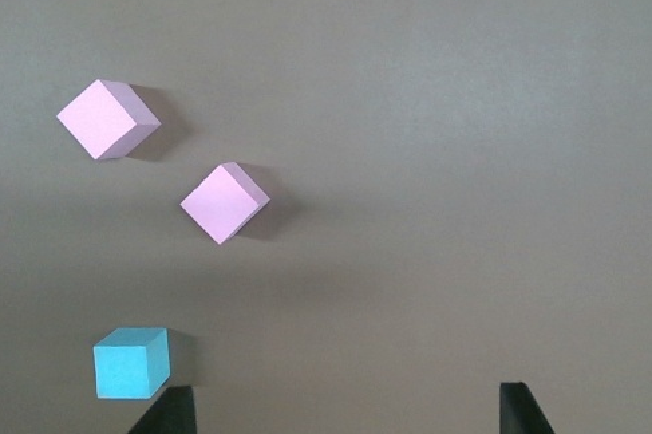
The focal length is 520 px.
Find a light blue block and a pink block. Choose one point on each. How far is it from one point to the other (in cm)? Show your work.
Light blue block: at (131, 359), depth ≈ 56.4 cm
Pink block: at (107, 118), depth ≈ 52.4 cm
Offset in the image plane ≈ 25.8 cm
Depth offset = 56.4 - 52.4 = 4.0 cm
Straight-line distance = √(offset in the image plane² + depth offset²) = √(25.8² + 4.0²) = 26.1 cm
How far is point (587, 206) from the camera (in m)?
0.598
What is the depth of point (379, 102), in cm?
58.2
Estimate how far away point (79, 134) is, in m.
0.527
